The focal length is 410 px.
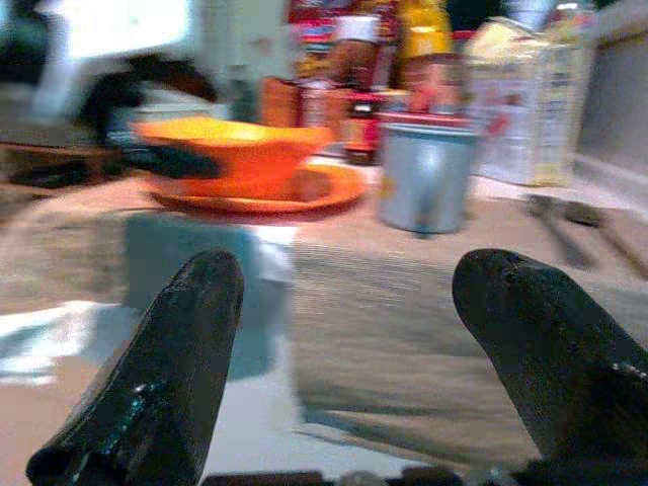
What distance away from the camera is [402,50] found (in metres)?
0.640

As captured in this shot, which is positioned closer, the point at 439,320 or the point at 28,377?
the point at 439,320

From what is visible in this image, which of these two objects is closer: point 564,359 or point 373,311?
point 564,359

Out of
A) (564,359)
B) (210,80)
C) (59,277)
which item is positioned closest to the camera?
(564,359)

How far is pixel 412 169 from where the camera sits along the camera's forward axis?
0.306 meters

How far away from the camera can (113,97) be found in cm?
22.2

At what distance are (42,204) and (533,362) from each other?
1.217ft

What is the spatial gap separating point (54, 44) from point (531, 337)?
225 millimetres

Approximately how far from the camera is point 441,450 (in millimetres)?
329

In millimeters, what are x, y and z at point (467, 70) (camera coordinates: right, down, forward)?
(204, -241, 588)

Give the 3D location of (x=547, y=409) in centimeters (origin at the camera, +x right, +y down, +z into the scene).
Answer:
(4.0, 3.1, 7.4)

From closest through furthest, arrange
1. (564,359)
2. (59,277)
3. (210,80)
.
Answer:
(564,359) < (210,80) < (59,277)

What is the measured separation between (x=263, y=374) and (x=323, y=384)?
68 millimetres

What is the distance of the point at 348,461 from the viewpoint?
369mm

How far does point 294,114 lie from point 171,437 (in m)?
0.670

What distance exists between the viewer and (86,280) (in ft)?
1.114

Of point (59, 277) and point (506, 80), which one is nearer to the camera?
point (59, 277)

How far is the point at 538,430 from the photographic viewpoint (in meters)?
0.078

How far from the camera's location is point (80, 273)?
1.108 feet

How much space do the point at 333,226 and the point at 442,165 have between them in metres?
0.093

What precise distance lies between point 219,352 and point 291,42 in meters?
0.688

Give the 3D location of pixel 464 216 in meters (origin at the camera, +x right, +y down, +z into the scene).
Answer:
(0.111, -0.018, 0.328)

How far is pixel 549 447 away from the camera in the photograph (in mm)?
74
